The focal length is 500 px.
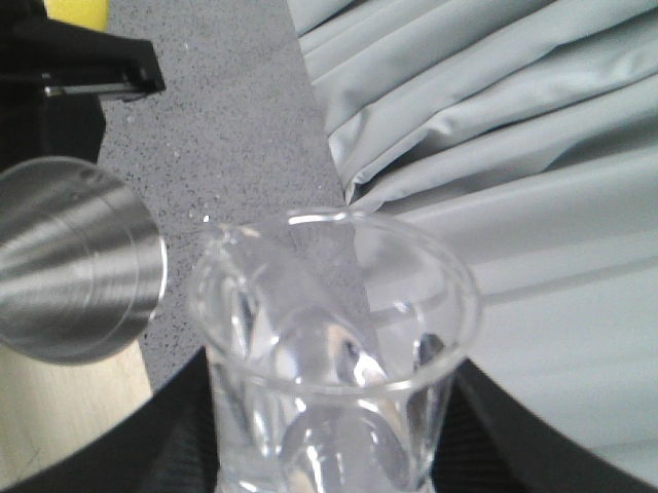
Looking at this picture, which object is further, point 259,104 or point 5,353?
point 259,104

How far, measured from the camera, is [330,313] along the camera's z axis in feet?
0.388

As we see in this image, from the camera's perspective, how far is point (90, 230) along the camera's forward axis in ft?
0.373

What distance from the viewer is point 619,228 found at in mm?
475

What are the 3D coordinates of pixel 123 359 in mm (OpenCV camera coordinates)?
(-114, 68, 277)

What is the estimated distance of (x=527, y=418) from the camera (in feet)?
0.265

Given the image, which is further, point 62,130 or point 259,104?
point 259,104

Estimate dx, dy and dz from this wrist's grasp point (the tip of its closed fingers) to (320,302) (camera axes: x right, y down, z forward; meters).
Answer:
(-0.004, -0.016, 0.004)

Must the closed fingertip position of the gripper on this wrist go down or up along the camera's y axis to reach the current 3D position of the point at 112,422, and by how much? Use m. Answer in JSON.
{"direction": "down", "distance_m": 0.065}

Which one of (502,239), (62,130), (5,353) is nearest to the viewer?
(62,130)

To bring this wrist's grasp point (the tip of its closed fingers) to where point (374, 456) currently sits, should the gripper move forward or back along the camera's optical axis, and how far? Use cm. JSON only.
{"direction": "back", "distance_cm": 3.3}

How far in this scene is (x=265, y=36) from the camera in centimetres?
52.4

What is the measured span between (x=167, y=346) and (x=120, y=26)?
226 millimetres

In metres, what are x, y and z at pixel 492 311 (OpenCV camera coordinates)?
(0.175, 0.083, 0.553)

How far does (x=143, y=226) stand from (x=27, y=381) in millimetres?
165

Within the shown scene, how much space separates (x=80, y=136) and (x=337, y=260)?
0.076m

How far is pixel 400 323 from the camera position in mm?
129

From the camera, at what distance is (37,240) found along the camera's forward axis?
0.354ft

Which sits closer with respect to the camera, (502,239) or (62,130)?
(62,130)

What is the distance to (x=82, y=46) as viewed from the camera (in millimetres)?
143

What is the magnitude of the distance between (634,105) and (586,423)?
295 millimetres

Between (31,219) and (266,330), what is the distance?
5.5 cm

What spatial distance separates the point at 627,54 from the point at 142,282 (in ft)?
1.496

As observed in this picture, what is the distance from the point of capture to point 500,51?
1.521 feet

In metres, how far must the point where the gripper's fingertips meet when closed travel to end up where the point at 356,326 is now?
0.012

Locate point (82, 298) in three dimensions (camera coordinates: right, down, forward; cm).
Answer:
(-5.5, 1.4, 11.1)

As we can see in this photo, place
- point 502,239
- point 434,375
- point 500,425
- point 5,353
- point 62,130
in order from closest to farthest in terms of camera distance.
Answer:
point 500,425
point 434,375
point 62,130
point 5,353
point 502,239
